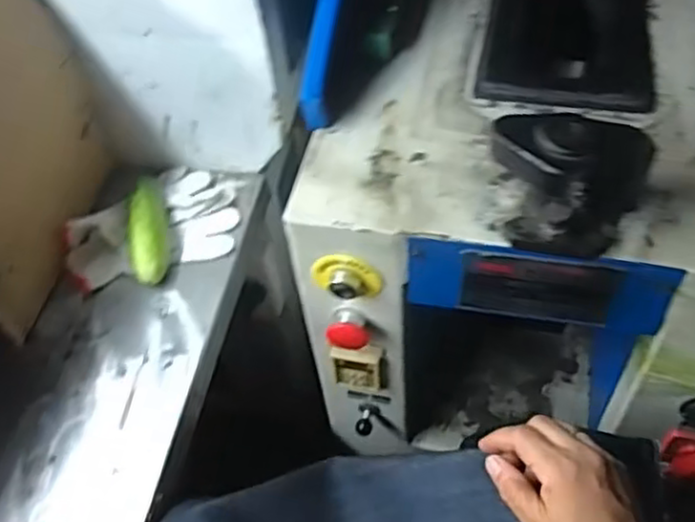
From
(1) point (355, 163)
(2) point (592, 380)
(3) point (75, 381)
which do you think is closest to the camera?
(1) point (355, 163)

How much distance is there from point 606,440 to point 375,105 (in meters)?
0.371

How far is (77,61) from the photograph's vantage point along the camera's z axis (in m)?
0.721

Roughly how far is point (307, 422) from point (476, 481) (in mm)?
512

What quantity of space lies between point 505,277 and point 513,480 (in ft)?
0.496

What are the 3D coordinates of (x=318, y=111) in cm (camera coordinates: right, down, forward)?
(-2.5, -13.0, 60.4)

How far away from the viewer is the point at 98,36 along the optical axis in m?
0.708

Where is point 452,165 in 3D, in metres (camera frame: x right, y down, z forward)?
(0.087, -0.079, 0.570)

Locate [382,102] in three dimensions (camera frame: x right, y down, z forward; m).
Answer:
(0.031, -0.142, 0.621)

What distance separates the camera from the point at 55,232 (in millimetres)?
721

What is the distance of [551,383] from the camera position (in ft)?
2.857

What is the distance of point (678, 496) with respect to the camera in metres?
0.816

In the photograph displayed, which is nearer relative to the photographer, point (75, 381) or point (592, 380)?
point (75, 381)

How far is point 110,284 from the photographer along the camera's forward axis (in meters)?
0.730

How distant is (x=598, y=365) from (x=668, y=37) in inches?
15.50

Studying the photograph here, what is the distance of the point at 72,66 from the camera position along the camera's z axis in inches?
28.15

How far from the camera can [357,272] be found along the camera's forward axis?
1.899ft

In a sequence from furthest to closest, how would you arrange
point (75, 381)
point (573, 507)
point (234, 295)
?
point (234, 295) → point (75, 381) → point (573, 507)

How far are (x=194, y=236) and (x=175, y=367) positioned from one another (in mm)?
161

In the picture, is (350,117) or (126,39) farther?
(126,39)

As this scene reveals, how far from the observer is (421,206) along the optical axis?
540mm

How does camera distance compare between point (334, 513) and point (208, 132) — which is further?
point (208, 132)

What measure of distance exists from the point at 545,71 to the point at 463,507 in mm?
396
